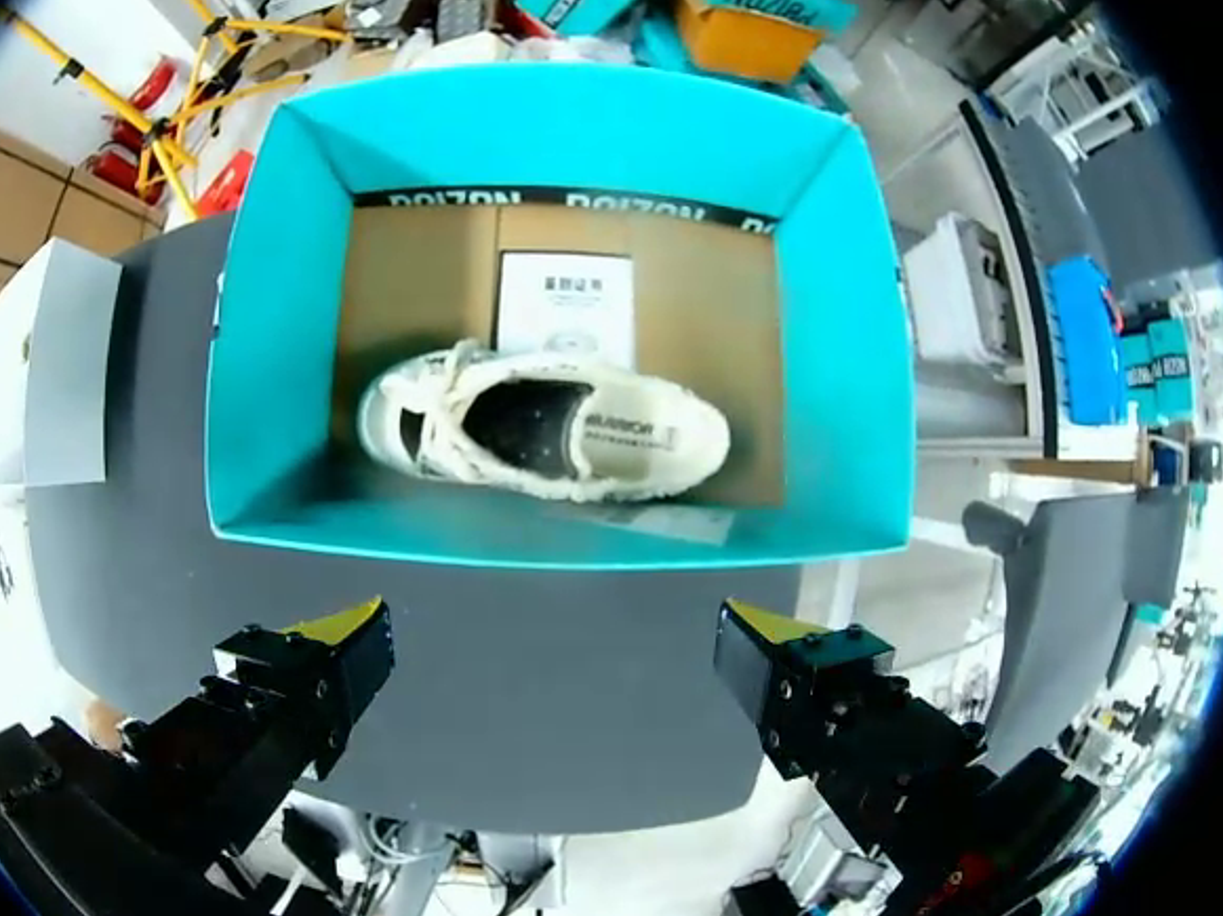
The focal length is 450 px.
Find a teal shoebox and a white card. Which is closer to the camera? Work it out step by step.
Teal shoebox: at (352, 144), depth ≈ 24.8 cm
White card: at (567, 302), depth ≈ 34.6 cm
Depths: 24.8 < 34.6
Closer: teal shoebox
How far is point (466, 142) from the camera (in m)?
0.260
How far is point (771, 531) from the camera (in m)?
0.242
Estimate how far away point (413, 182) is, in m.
0.303
